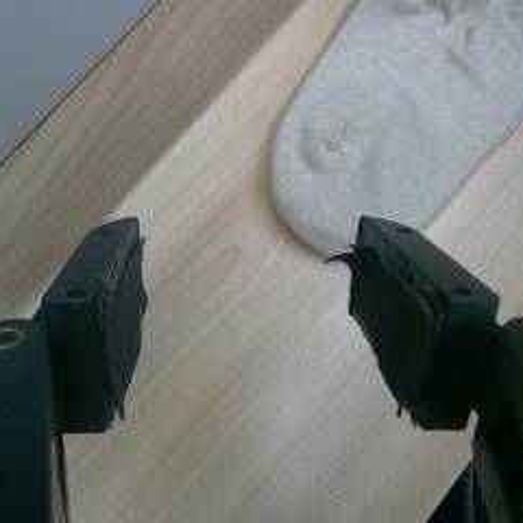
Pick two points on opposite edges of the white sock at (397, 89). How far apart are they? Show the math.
Actual span ≈ 8.2 cm
Edge pixels: (332, 46), (489, 151)
Apparent span = √((489 − 332)² + (151 − 46)²) = 189 px
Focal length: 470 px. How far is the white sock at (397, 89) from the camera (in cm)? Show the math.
Distance = focal length × actual span ÷ apparent span = 470 × 8.2 ÷ 189 = 20.4 cm
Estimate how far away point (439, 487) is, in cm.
18.4
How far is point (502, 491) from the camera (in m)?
0.066
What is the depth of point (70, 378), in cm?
7.8
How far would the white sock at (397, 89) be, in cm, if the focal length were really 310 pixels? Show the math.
Distance = focal length × actual span ÷ apparent span = 310 × 8.2 ÷ 189 = 13.4 cm
